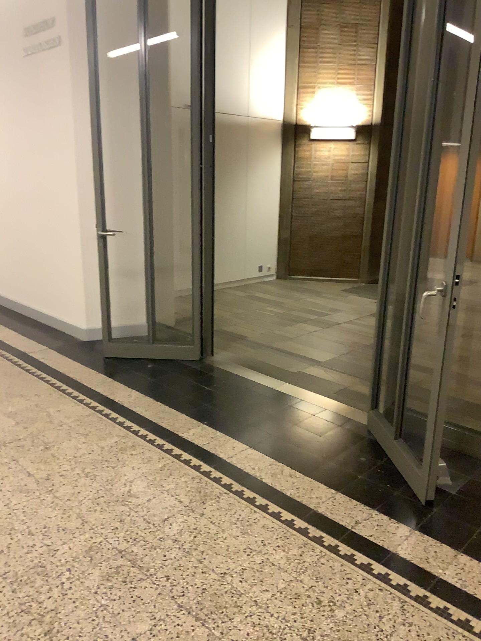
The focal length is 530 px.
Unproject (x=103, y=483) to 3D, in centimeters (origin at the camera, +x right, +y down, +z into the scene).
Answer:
(-68, 84, 265)

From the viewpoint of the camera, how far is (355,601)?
1.95m

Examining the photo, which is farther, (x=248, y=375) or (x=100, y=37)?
(x=100, y=37)

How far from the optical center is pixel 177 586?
6.57ft

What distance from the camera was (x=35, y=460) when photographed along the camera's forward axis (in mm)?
2836

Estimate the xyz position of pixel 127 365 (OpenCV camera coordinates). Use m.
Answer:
(-0.88, 0.41, 4.23)

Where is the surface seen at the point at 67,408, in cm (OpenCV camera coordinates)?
(-112, 62, 348)

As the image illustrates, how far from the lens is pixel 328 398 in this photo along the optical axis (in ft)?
12.2

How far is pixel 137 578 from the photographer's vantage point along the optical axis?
204 cm

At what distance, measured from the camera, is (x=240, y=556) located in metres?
2.17

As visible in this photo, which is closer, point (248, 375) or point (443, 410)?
point (443, 410)

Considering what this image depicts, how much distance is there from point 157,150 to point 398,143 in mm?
2641

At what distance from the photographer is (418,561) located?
7.06 feet

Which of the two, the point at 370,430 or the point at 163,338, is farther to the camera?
the point at 163,338

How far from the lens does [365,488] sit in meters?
2.66

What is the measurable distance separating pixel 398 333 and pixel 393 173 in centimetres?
89

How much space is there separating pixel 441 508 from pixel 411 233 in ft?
4.64

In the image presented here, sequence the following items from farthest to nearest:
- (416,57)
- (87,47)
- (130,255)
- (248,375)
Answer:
(130,255), (87,47), (248,375), (416,57)

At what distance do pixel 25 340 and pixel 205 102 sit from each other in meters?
2.58

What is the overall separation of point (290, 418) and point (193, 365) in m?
1.12

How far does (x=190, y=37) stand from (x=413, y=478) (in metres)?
3.37

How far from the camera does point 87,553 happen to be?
216 cm

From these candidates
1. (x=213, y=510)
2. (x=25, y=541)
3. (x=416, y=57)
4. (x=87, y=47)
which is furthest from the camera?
(x=87, y=47)
